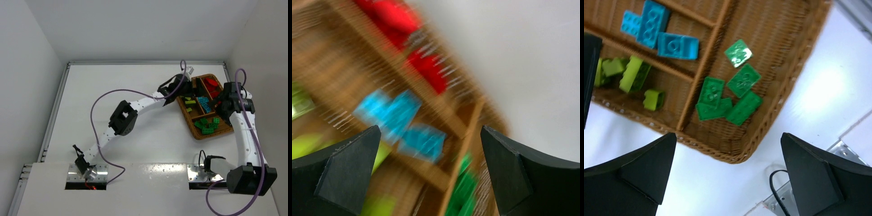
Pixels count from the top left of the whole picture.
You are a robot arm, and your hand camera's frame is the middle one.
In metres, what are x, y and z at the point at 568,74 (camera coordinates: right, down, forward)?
(0.251, -0.065, 0.335)

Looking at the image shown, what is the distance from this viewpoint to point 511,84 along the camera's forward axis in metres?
0.41

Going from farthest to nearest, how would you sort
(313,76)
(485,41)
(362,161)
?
(485,41)
(313,76)
(362,161)

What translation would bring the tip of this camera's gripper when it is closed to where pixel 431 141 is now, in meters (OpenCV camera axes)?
(-0.003, 0.032, 0.117)

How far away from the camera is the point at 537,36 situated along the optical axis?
0.33 meters

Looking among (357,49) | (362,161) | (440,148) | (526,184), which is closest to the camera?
(526,184)

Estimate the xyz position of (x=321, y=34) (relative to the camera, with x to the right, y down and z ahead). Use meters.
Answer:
(-0.142, -0.089, 0.212)

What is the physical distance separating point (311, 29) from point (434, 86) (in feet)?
0.60

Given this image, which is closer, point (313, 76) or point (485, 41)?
point (313, 76)

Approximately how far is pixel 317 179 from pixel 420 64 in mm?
228

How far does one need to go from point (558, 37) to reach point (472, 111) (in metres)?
0.20

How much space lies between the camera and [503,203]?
0.335 feet

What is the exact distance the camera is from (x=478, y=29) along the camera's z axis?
0.38 m

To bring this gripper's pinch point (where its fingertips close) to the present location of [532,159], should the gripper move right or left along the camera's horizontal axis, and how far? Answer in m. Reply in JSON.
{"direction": "right", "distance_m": 0.048}

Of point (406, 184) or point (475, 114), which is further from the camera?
point (475, 114)

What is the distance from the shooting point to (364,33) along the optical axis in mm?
215

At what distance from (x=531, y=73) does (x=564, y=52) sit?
66 millimetres

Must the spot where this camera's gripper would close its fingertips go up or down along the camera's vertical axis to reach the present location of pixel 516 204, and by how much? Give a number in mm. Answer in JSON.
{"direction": "down", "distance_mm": 28}

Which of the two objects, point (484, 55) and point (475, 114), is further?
point (484, 55)

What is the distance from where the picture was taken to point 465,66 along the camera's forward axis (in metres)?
0.43

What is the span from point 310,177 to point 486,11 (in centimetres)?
38.7

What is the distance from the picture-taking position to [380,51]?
0.742 ft

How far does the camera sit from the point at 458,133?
291 mm

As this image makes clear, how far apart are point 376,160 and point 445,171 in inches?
4.06

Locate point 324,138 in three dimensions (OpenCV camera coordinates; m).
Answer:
(-0.125, 0.033, 0.193)

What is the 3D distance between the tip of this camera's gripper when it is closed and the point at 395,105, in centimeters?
10.6

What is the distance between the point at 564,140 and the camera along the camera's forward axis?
0.41 m
